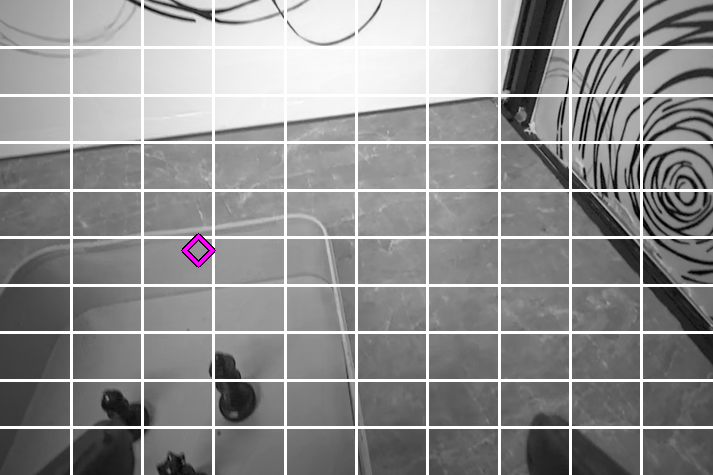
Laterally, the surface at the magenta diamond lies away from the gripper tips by 3.1 inches to the left.
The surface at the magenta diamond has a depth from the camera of 10.3 inches.
